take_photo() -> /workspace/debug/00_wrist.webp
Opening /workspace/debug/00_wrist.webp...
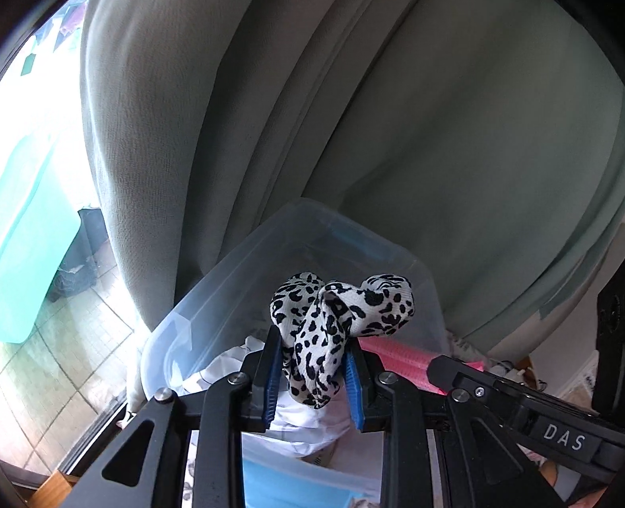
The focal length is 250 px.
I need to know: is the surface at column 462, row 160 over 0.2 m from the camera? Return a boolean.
true
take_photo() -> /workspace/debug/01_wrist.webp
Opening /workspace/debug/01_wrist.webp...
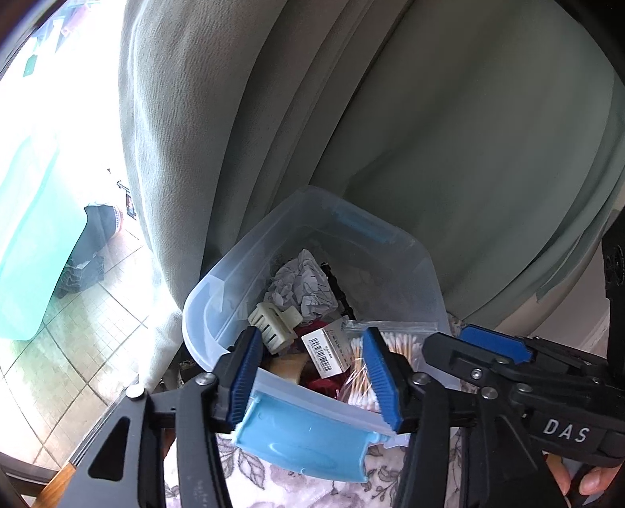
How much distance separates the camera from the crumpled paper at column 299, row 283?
0.268 m
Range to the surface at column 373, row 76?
0.260 m
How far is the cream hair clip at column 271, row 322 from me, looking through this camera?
0.233 m
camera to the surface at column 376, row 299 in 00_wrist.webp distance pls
0.110 m
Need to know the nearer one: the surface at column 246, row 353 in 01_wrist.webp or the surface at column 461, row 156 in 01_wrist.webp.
the surface at column 246, row 353 in 01_wrist.webp
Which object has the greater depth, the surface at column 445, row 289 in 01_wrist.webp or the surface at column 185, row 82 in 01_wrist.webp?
the surface at column 445, row 289 in 01_wrist.webp
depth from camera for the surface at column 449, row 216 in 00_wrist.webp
0.359 m
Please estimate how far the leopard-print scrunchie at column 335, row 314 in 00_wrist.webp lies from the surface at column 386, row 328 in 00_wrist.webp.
0.028 m
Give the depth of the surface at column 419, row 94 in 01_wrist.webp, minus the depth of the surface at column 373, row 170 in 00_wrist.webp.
-0.104 m
